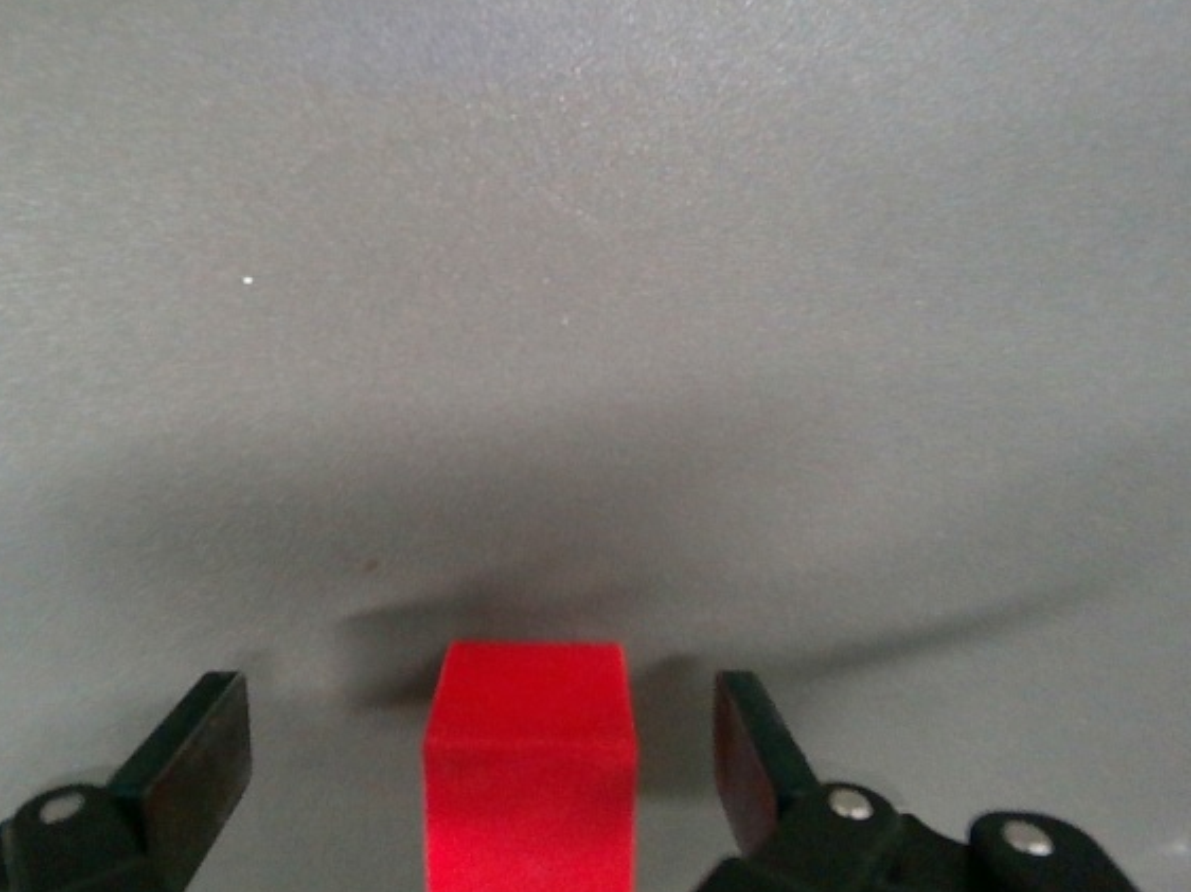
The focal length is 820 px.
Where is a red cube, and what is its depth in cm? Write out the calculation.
Location: (528, 744)
Edges: (427, 780), (634, 780)
Size in the image = 634 - 427 = 207 px
True size ~ 3.2 cm
Distance = focal length * true size / size in the image = 820 * 3.2 / 207 = 12.7 cm
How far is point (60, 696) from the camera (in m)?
0.17
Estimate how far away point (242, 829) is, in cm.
17.4
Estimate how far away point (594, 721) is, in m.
0.13
